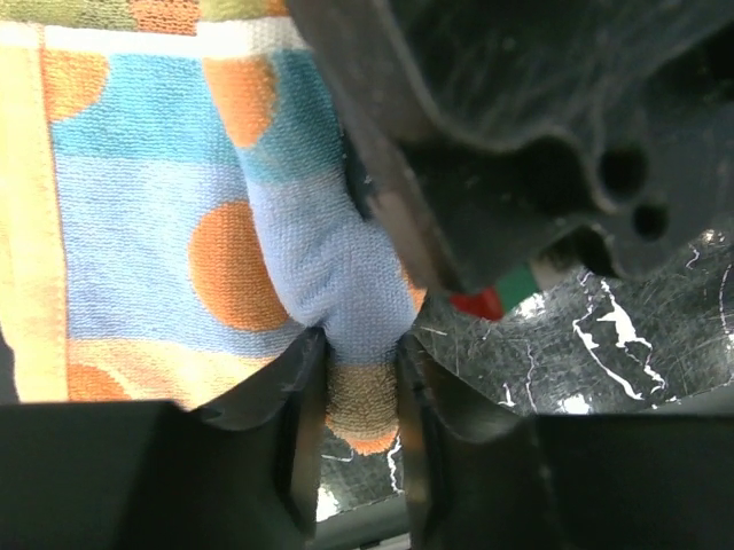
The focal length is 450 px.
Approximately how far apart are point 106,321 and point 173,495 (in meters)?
0.13

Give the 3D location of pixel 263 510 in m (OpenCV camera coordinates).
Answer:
(-0.015, 0.033, 0.063)

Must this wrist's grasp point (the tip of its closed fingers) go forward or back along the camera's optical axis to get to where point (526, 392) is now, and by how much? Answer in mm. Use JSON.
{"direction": "forward", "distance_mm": 23}

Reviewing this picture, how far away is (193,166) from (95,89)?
1.35 inches

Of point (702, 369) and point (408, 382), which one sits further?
point (702, 369)

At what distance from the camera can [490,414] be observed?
0.08 meters

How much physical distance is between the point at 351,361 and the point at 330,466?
0.09m

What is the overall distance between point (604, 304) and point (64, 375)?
7.37 inches

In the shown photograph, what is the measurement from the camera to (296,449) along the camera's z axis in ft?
0.25

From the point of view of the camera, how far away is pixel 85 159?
13.3 cm

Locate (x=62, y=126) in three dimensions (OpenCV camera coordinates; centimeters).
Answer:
(-9.0, -4.5, 12.9)

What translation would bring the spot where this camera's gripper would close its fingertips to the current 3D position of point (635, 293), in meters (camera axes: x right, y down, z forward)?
(0.096, -0.014, 0.007)

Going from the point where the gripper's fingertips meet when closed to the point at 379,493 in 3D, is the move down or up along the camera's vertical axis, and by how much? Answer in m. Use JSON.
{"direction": "down", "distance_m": 0.074}

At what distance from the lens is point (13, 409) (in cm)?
3.4

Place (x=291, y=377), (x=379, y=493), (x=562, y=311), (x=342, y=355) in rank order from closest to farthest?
(x=291, y=377) < (x=342, y=355) < (x=562, y=311) < (x=379, y=493)

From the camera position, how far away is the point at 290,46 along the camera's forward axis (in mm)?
96

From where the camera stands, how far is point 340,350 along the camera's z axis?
0.419 ft

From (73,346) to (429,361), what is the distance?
0.387 feet

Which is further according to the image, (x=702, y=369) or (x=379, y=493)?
(x=379, y=493)

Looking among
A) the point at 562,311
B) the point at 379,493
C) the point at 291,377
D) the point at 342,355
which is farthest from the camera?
the point at 379,493

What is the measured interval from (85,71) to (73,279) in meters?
0.06

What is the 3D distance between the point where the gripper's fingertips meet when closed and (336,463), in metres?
0.07

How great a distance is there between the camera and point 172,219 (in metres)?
0.14

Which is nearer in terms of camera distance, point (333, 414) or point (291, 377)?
point (291, 377)

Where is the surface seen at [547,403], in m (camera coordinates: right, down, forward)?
(0.070, 0.049, 0.173)

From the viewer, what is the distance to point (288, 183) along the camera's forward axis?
0.11 metres

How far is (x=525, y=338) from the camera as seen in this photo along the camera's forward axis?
0.539 feet
